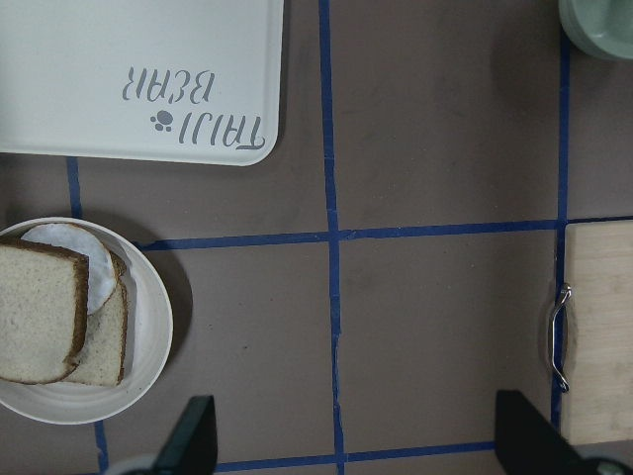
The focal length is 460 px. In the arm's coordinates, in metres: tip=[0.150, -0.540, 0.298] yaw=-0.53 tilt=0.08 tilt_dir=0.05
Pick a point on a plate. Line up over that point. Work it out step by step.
Plate: pixel (57, 403)
Where the gripper would land: (310, 276)
Error right in the image ≈ -0.251 m
Error up in the image ≈ -0.118 m
Image right, in the arm's axes = (cos(yaw), sin(yaw)) = (cos(-0.53), sin(-0.53)) = (0.863, -0.506)
Image up, in the arm's axes = (-sin(yaw), cos(yaw)) = (0.506, 0.863)
Move = error right × image right + error up × image up = -0.251 × (0.863, -0.506) + (-0.118) × (0.506, 0.863) = (-0.276, 0.025) m
Target = tip + move = (0.150, -0.540) + (-0.276, 0.025) = (-0.126, -0.515) m
Length of the move = √((-0.276)² + 0.025²) = 0.277 m
Lined up to begin with (within 0.02 m)? 0.277 ≥ 0.02, so no
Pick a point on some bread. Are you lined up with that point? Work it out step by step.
Bread: pixel (43, 276)
Where the gripper would land: (310, 276)
Error right in the image ≈ -0.234 m
Error up in the image ≈ 0.014 m
Image right, in the arm's axes = (cos(yaw), sin(yaw)) = (cos(-0.53), sin(-0.53)) = (0.863, -0.506)
Image up, in the arm's axes = (-sin(yaw), cos(yaw)) = (0.506, 0.863)
Move = error right × image right + error up × image up = -0.234 × (0.863, -0.506) + 0.014 × (0.506, 0.863) = (-0.195, 0.130) m
Target = tip + move = (0.150, -0.540) + (-0.195, 0.130) = (-0.045, -0.410) m
Length of the move = √((-0.195)² + 0.130²) = 0.234 m
Lined up (within 0.02 m)? 0.234 ≥ 0.02, so no
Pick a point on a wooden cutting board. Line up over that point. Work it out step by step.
Wooden cutting board: pixel (598, 251)
Where the gripper would land: (310, 276)
Error right in the image ≈ 0.291 m
Error up in the image ≈ 0.018 m
Image right, in the arm's axes = (cos(yaw), sin(yaw)) = (cos(-0.53), sin(-0.53)) = (0.863, -0.506)
Image up, in the arm's axes = (-sin(yaw), cos(yaw)) = (0.506, 0.863)
Move = error right × image right + error up × image up = 0.291 × (0.863, -0.506) + 0.018 × (0.506, 0.863) = (0.260, -0.132) m
Target = tip + move = (0.150, -0.540) + (0.260, -0.132) = (0.410, -0.672) m
Length of the move = √(0.260² + (-0.132)²) = 0.292 m
Lined up to begin with (within 0.02 m)? 0.292 ≥ 0.02, so no
